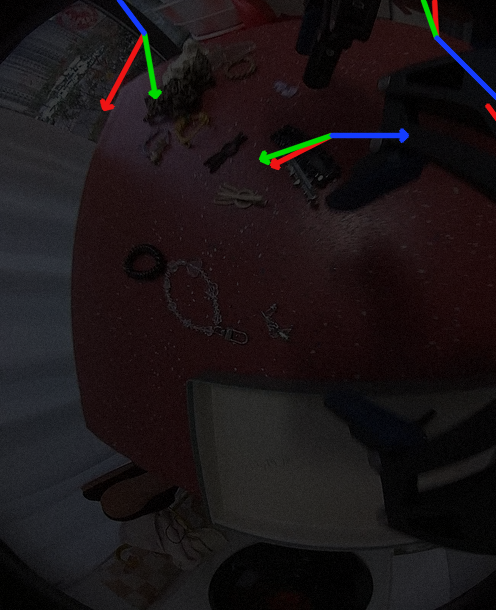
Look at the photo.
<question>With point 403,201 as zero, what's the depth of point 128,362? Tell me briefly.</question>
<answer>About 0.102 m.</answer>
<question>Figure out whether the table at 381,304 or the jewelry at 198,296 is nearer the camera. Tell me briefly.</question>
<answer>Going with the table.</answer>
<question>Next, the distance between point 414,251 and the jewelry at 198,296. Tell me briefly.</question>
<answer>About 0.196 m, straight-line.</answer>
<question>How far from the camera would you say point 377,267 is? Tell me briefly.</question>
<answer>Somewhere near 0.167 m.</answer>
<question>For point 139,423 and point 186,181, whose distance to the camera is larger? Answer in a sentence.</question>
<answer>Point 139,423 is farther.</answer>
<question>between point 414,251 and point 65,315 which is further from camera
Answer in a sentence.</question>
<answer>Point 65,315 is deeper.</answer>
